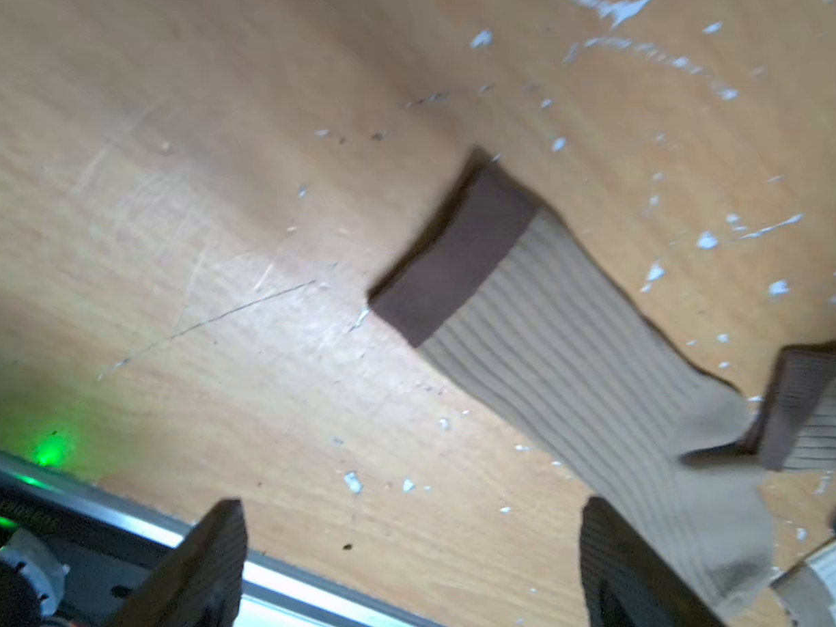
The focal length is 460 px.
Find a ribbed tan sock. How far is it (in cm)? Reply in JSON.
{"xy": [501, 302], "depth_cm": 18.9}
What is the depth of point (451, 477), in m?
0.218
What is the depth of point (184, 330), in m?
0.171
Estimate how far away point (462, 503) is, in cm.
22.5
